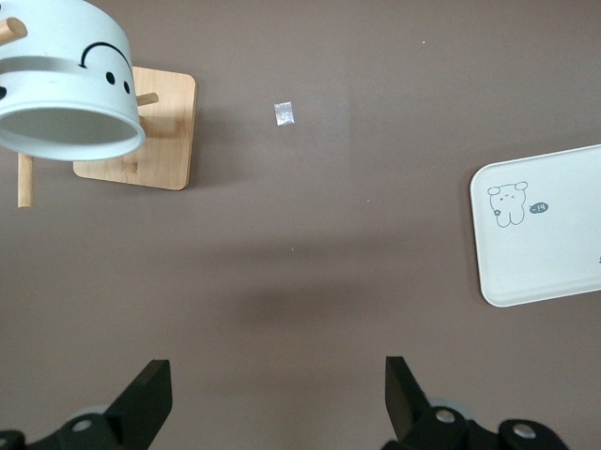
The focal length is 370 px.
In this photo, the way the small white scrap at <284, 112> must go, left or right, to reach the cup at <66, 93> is left.
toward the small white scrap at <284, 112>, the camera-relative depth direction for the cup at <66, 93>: farther
